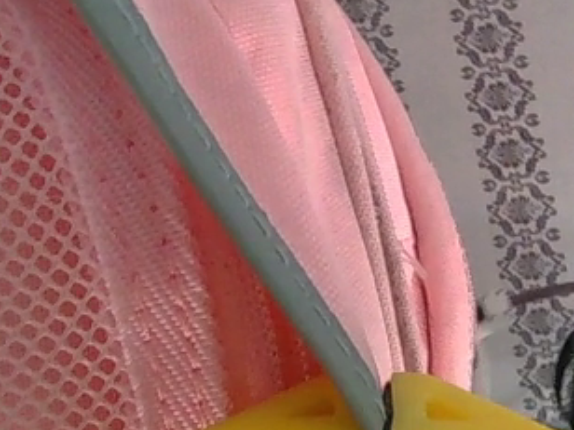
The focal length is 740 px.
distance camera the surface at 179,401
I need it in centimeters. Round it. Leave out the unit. 11
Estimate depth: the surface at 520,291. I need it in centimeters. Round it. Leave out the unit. 75
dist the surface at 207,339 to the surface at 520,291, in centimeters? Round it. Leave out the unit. 70
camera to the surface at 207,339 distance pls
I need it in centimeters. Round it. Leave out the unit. 11
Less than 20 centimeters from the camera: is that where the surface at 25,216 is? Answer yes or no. yes
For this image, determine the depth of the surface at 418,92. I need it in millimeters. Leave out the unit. 755
